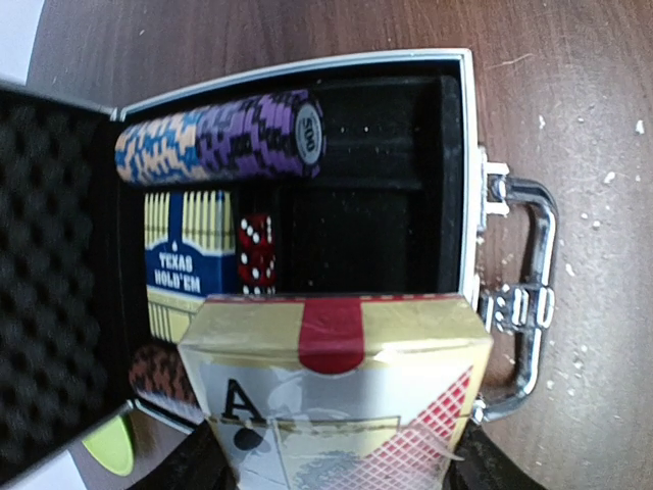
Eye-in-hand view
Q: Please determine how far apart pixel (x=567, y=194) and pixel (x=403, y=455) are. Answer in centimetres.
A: roughly 12.9 centimetres
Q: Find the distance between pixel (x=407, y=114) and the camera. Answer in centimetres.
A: roughly 14.3 centimetres
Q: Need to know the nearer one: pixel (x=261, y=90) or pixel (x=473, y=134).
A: pixel (x=473, y=134)
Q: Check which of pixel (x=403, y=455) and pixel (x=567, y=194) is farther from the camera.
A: pixel (x=567, y=194)
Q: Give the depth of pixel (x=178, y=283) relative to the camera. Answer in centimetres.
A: roughly 17.9 centimetres
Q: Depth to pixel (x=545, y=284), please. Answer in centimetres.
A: roughly 12.8 centimetres
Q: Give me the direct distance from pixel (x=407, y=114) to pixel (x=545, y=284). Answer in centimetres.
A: roughly 9.6 centimetres
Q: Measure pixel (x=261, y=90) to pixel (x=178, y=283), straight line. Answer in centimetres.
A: roughly 11.2 centimetres
